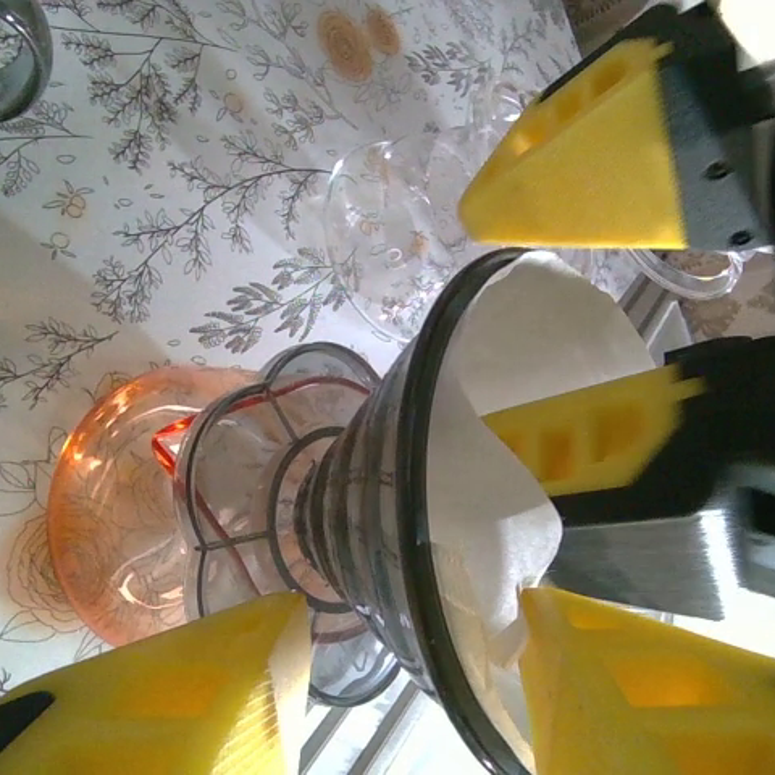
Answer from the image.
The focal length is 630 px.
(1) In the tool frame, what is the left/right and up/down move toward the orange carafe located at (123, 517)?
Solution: left by 10.0 centimeters, then down by 6.5 centimeters
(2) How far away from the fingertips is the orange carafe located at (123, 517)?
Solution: 16.1 centimeters
